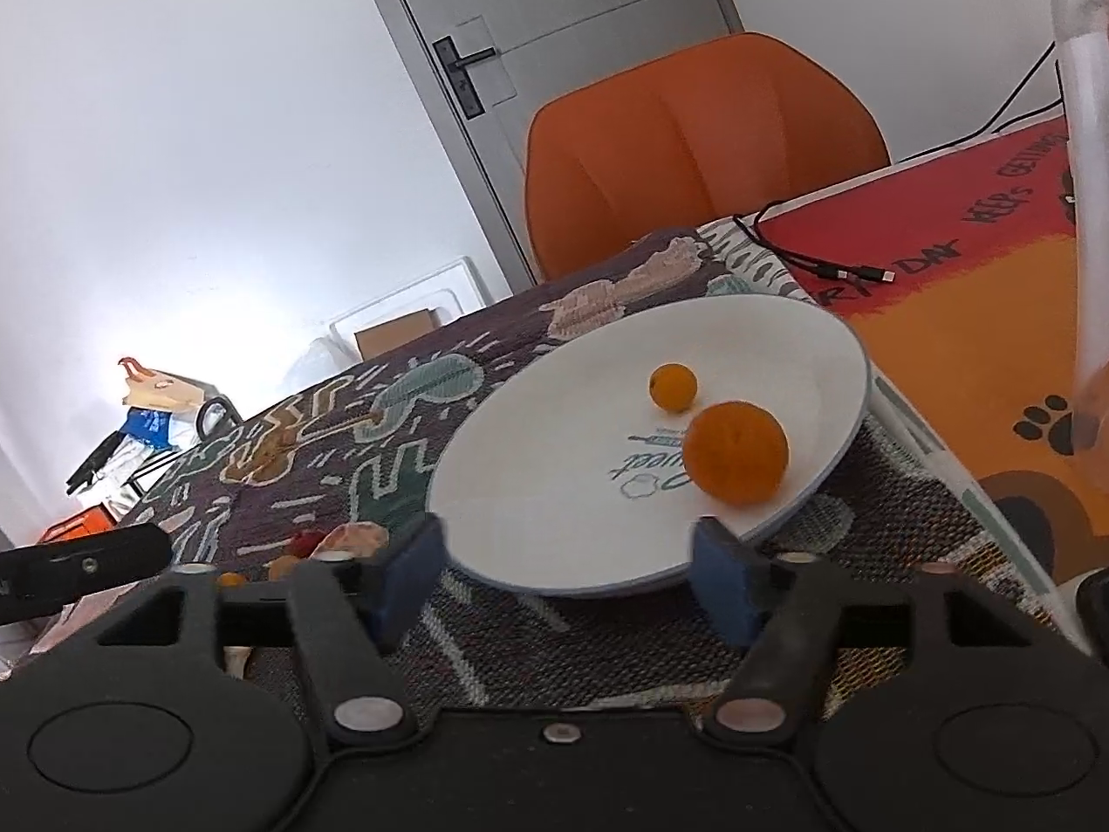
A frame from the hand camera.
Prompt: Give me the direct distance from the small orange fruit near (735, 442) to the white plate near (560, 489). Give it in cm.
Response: Approximately 10.7 centimeters.

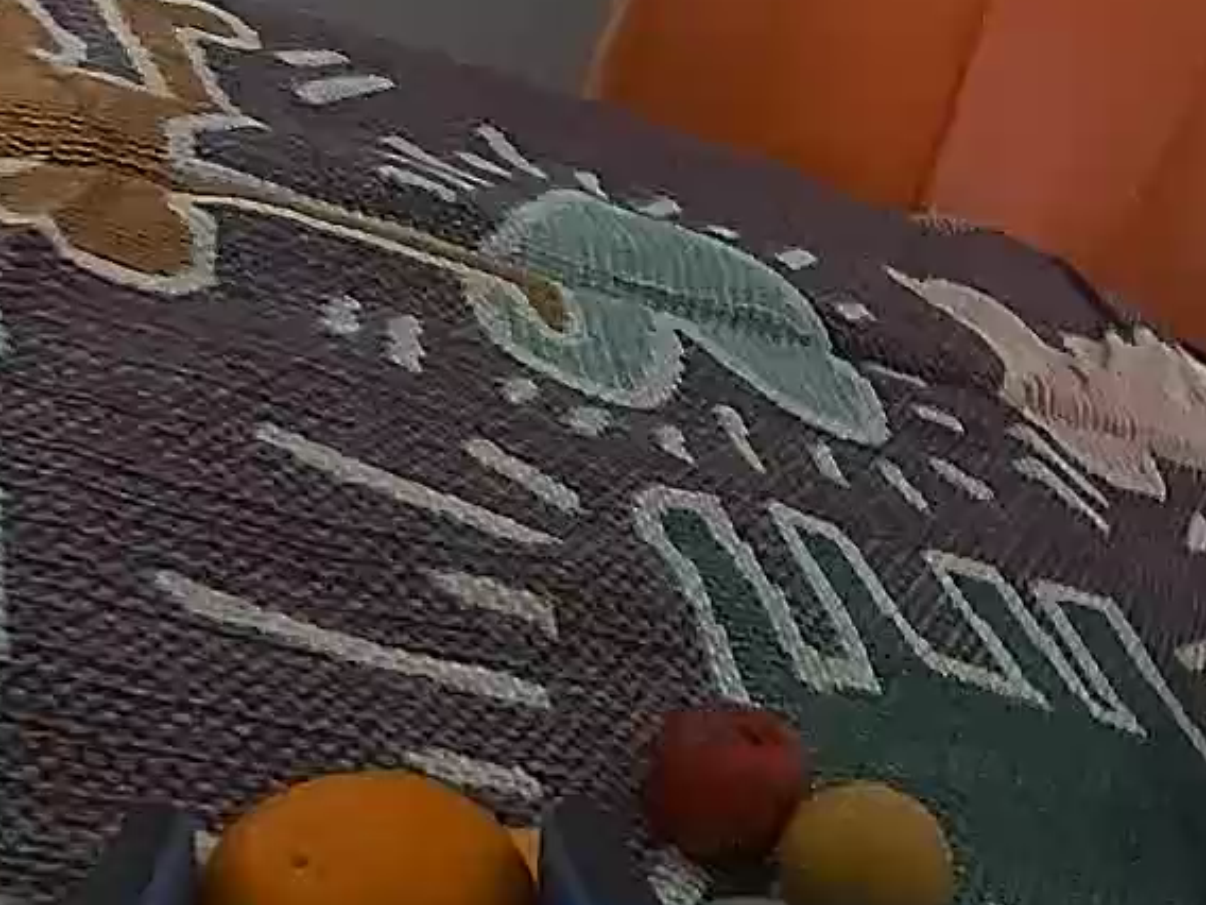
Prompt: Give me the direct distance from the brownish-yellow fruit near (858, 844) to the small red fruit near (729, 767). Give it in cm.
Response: Approximately 2.2 centimeters.

